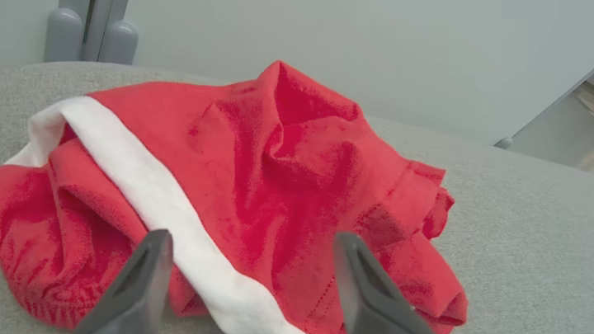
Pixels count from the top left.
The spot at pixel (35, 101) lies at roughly 0.227 m from the camera.
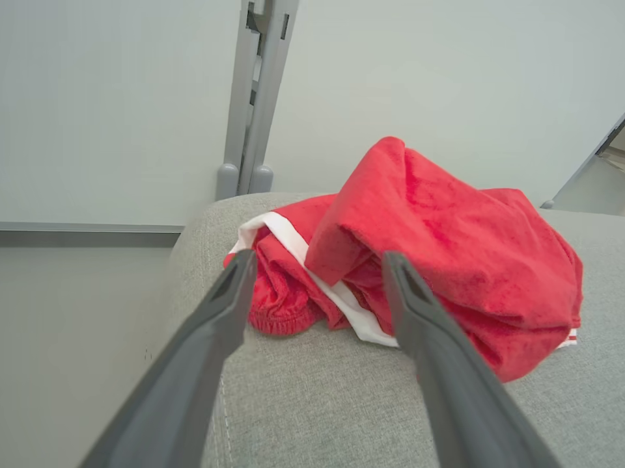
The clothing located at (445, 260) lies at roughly 0.180 m from the camera.
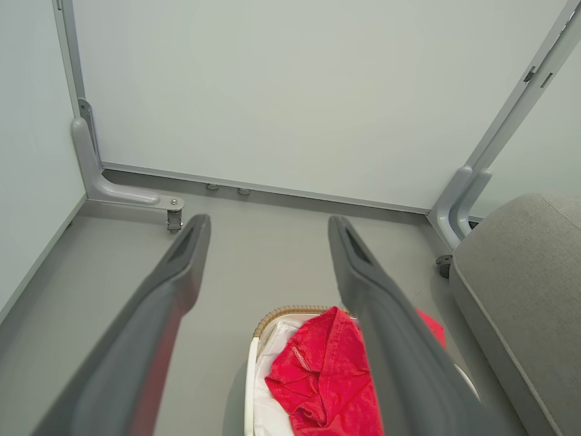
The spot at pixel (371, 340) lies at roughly 0.074 m from the camera.
